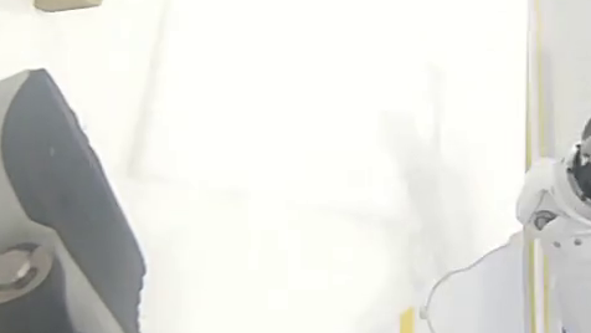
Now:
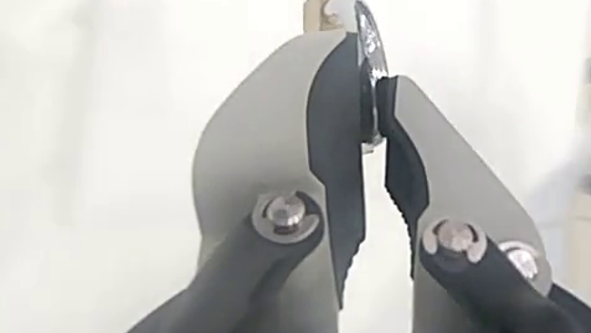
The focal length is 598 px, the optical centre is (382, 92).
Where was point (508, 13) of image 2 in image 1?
[454, 86]
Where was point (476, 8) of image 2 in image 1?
[427, 75]
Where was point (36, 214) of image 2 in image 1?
[107, 160]
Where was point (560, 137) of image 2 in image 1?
[507, 212]
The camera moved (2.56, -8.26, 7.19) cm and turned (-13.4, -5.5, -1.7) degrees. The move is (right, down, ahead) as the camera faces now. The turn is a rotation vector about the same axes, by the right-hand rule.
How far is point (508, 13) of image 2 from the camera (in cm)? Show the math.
Match in image 1: (454, 86)
Lens distortion: small
Corrected for the turn = (454, 86) rotated by (13.4, 5.5, 1.7) degrees = (519, -55)
Parallax in y = -55 - 13 = -68 px
Pixels from centre = -55 - 92 = -147 px
Depth = (focal length * move down - pixels from centre * move ahead) / parallax = (598 * (-8.26) - (-147) * 7.19) / (-68) = (-4939.48 - (-1056.93)) / (-68) = -3882.55 / (-68) = 57.1 cm
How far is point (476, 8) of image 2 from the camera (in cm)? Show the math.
Match in image 1: (427, 75)
Lens distortion: small
Corrected for the turn = (427, 75) rotated by (13.4, 5.5, 1.7) degrees = (491, -67)
Parallax in y = -67 - 8 = -75 px
Pixels from centre = -67 - 92 = -159 px
Depth = (focal length * move down - pixels from centre * move ahead) / parallax = (598 * (-8.26) - (-159) * 7.19) / (-75) = (-4939.48 - (-1143.21)) / (-75) = -3796.27 / (-75) = 50.6 cm
